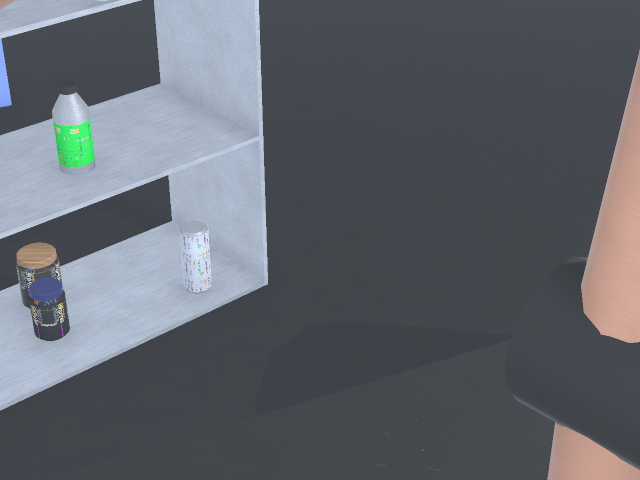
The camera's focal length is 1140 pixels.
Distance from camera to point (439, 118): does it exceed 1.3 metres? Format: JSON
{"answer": true}
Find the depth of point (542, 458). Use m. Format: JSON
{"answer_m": 0.90}
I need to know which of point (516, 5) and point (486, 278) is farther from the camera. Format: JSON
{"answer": "point (516, 5)"}
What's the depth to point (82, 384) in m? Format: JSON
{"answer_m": 1.95}
